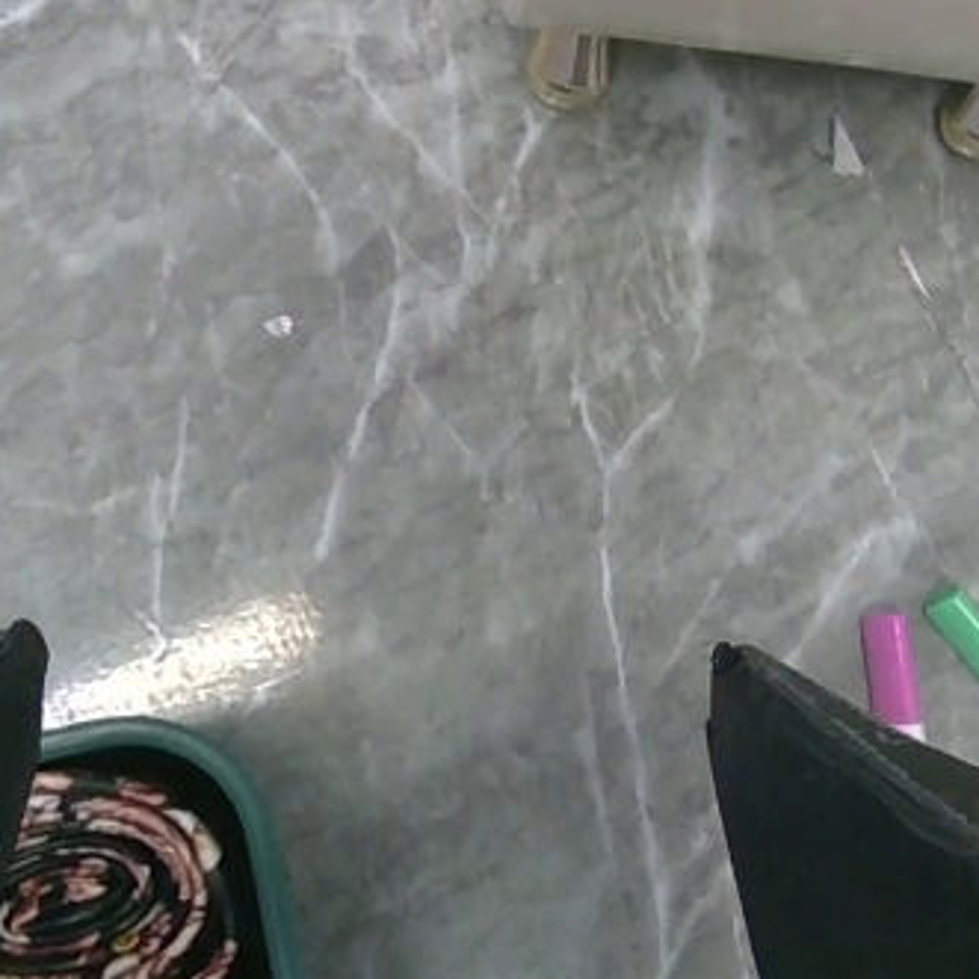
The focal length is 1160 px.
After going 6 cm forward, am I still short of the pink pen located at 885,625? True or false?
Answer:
true
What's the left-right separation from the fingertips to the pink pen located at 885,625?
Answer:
I'd say 13.3 cm to the right.
